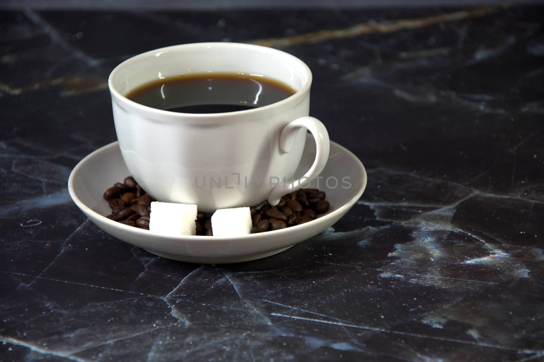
**wondering how long the saucer rim at (207, 238) is**
130 mm

**In the real world, how long is the white saucer at (216, 247)?**
130 mm

**narrower than 80 mm, the white coffee cup at (216, 138)?**
no

**Could you estimate how far the cup rim at (207, 115) is from the camera?**
457 mm

**What's the camera depth reading for the white sugar cube at (172, 218)?**
473 mm

